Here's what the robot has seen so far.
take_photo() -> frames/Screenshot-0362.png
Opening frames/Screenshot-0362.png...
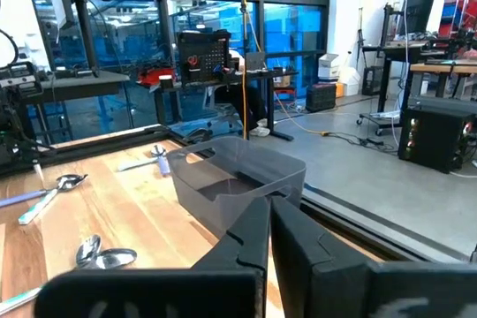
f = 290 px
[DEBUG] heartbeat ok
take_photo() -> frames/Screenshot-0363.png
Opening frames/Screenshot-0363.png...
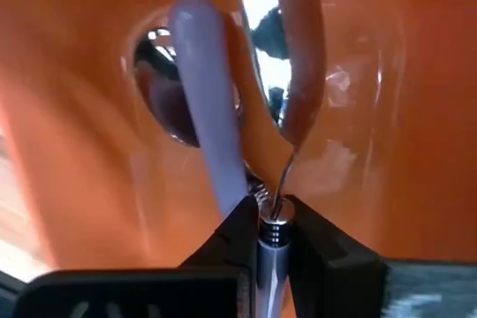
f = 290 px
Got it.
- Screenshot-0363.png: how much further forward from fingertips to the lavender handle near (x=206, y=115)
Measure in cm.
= 1.3
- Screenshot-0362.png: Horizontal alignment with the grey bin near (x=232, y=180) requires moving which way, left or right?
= left
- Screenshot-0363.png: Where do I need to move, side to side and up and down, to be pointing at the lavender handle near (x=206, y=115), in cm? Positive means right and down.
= (-2.4, -3.3)
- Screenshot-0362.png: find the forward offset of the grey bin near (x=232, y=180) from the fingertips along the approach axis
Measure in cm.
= 37.5
